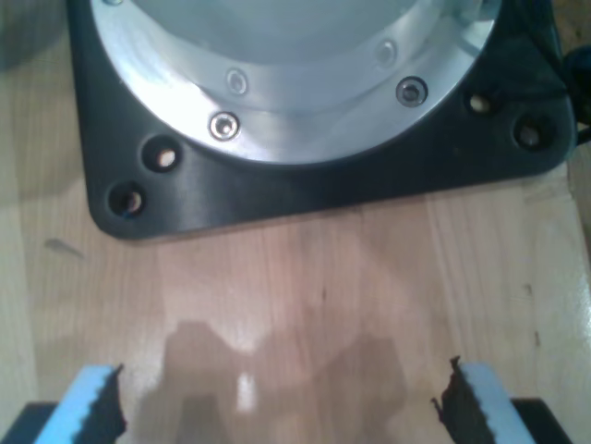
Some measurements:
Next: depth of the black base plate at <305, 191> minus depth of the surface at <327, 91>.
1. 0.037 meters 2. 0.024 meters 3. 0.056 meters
1.
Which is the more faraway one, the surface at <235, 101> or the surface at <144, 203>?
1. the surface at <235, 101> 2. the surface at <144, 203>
2.
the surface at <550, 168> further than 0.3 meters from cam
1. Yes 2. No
2.
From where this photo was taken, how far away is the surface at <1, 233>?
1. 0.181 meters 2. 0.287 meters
1.
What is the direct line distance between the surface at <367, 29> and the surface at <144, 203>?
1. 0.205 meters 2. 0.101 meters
2.
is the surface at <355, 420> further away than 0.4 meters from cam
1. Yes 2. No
2.
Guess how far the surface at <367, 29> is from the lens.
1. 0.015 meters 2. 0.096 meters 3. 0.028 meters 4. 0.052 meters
2.
